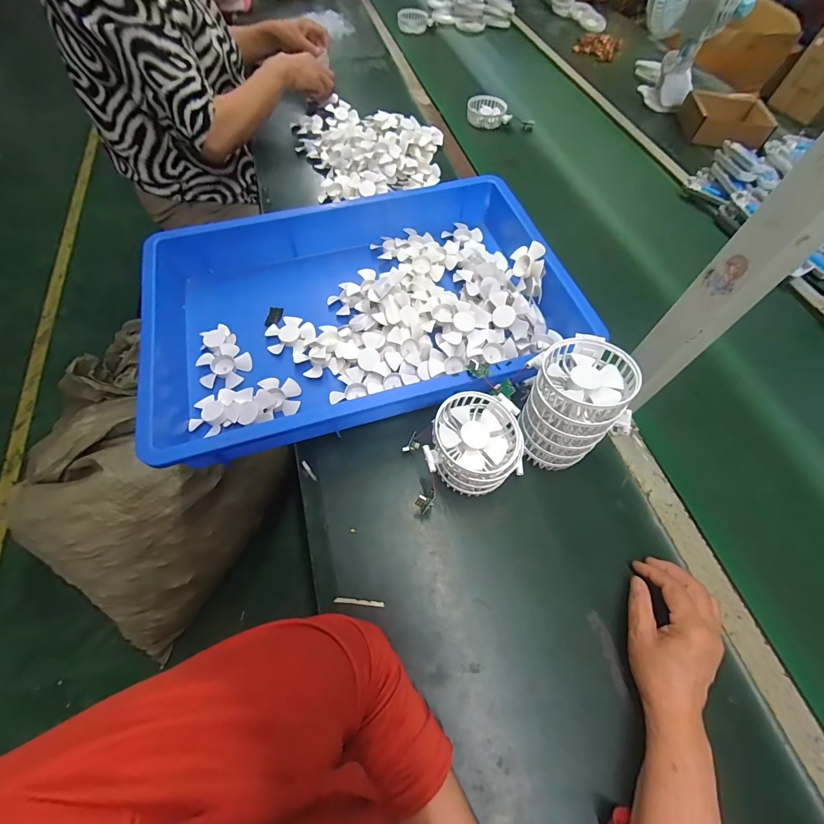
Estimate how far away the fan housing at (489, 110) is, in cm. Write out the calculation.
Edge pixels: (466, 116), (512, 116)
Physical size ≈ 10.5 cm
Size in pixels = 512 − 466 = 46 px
Focal length ≈ 370 px
Depth = focal length × physical size / size in pixels = 370 × 10.5 / 46 = 84.5 cm
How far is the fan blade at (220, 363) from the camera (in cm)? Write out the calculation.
Edge pixels: (195, 365), (252, 365)
Physical size ≈ 8.0 cm
Size in pixels = 252 − 195 = 57 px
Depth = focal length × physical size / size in pixels = 370 × 8.0 / 57 = 51.9 cm
